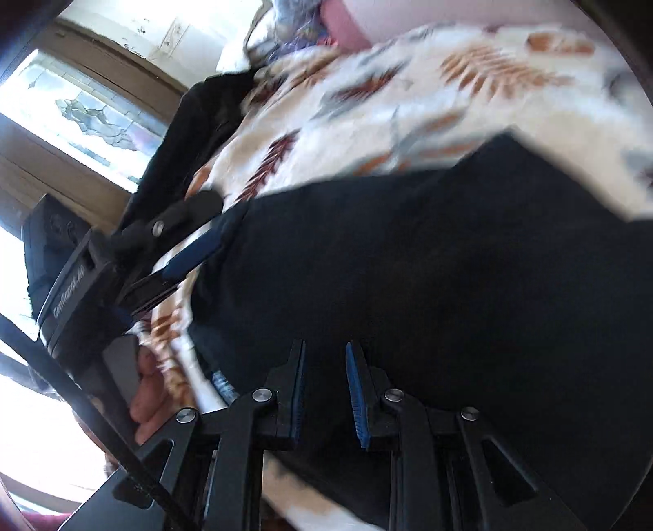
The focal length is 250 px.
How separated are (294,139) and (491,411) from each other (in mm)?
336

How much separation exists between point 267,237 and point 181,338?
6.82 inches

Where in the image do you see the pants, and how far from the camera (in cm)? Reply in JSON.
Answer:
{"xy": [449, 266], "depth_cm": 11.0}

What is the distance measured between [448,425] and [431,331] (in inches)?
1.95

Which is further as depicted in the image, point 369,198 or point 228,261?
point 228,261

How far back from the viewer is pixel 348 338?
0.418 feet

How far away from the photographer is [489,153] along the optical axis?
0.375 ft

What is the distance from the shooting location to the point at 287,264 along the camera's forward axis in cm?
16.9

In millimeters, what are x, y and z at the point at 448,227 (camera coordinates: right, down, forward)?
(65, -28, 117)

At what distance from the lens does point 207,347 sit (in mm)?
191

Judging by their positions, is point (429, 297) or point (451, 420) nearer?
point (451, 420)

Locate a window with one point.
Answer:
[82,110]

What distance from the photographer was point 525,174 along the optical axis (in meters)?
0.098

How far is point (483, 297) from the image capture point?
0.318 feet

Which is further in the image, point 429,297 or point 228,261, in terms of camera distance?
point 228,261

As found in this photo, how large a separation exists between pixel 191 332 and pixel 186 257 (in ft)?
0.267

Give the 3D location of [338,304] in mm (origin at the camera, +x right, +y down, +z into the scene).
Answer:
(8, 13, 137)

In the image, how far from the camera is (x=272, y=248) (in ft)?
0.597

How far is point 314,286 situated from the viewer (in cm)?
15.1
